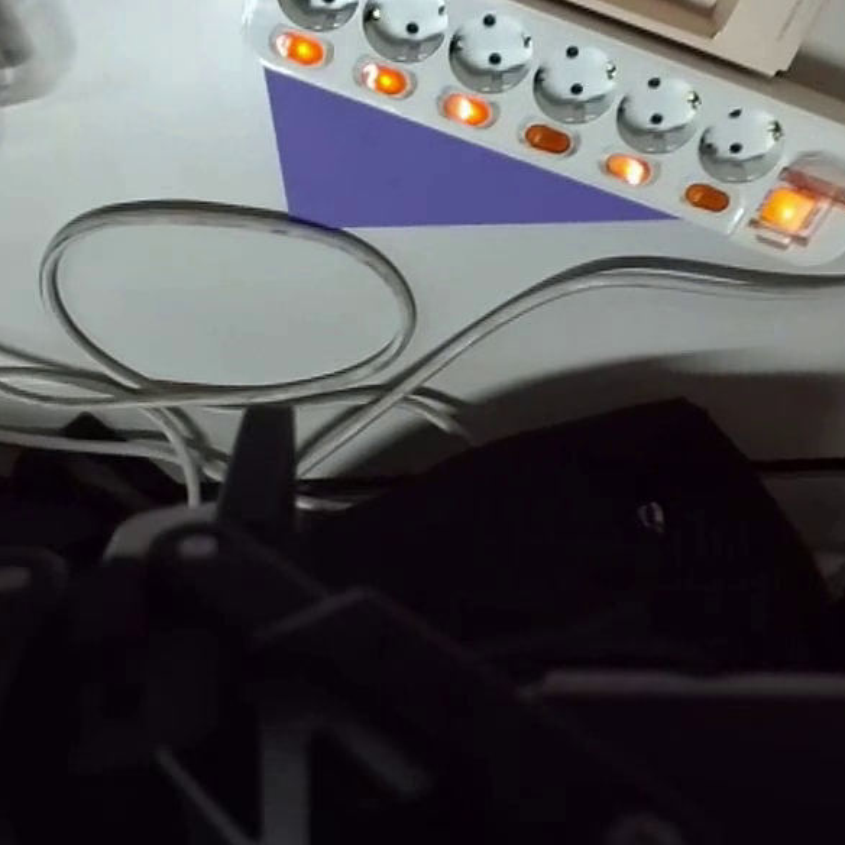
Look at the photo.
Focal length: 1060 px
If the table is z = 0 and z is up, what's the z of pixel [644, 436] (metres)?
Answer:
0.040 metres
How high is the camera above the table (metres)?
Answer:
0.513 metres
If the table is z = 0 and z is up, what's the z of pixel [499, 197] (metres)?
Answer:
0.000 metres
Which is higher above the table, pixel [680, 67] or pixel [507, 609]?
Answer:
pixel [507, 609]
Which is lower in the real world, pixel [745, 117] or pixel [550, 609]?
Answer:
pixel [745, 117]
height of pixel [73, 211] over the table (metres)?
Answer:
0.000 metres
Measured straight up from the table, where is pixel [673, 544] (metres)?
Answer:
0.110 metres
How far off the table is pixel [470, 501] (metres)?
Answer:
0.091 metres
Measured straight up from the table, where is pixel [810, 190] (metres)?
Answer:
0.040 metres
